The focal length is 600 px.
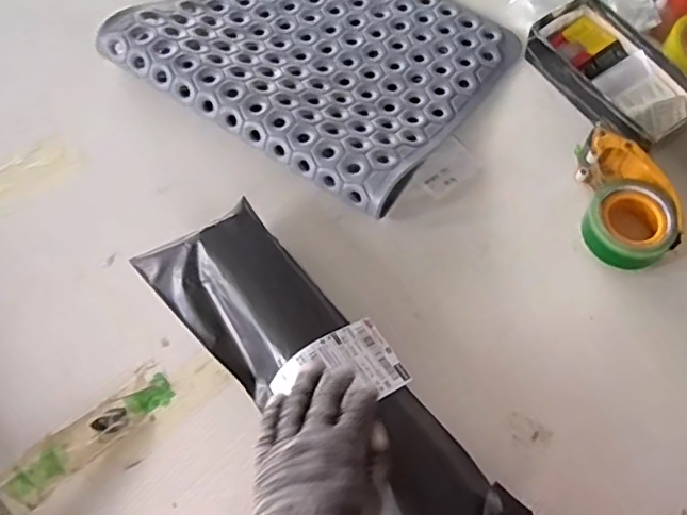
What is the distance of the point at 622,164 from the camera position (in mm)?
665

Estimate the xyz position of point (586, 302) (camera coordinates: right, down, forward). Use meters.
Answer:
(0.261, 0.048, 0.608)

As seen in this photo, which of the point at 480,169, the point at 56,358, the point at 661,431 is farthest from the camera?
the point at 480,169

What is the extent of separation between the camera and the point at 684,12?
0.75m

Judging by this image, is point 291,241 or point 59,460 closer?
point 59,460

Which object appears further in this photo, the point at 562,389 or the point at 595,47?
the point at 595,47

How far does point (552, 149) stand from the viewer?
702 mm

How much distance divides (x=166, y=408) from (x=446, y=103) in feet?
1.50

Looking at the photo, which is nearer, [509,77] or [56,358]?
[56,358]

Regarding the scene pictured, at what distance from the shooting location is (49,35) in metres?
0.86

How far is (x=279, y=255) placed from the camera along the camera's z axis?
2.025 feet

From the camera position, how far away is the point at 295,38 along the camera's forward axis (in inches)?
30.79

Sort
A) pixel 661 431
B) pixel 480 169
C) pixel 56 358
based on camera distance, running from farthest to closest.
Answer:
pixel 480 169
pixel 56 358
pixel 661 431

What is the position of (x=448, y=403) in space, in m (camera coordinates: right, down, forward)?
(0.105, 0.143, 0.576)

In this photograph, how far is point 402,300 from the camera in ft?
2.07

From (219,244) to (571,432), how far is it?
385mm

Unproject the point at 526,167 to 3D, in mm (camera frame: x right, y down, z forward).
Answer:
(221, -108, 693)

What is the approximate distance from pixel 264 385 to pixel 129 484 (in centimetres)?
14.6

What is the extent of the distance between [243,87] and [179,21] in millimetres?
152

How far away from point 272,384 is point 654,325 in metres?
0.39

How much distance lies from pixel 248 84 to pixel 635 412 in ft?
1.81

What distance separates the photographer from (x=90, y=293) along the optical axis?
0.67 m

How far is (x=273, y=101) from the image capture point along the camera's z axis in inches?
27.39
